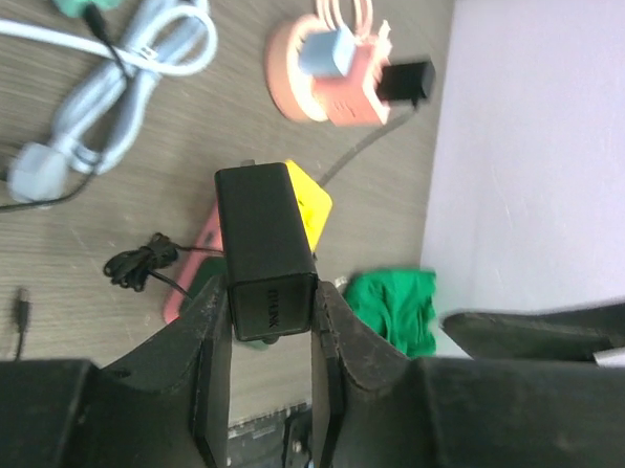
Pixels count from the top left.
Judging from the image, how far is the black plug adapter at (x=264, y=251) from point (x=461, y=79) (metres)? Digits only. 0.840
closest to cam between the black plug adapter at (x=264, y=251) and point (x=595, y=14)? black plug adapter at (x=264, y=251)
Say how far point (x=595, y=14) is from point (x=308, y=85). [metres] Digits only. 0.590
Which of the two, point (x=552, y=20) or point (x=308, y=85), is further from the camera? point (x=552, y=20)
